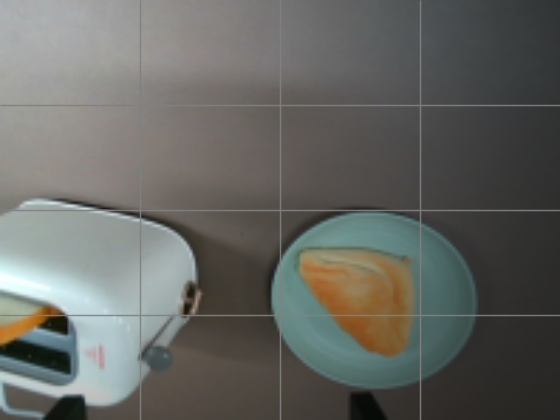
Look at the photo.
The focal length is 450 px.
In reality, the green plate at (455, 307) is 20 cm wide.
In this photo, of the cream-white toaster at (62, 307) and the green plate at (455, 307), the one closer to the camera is the cream-white toaster.
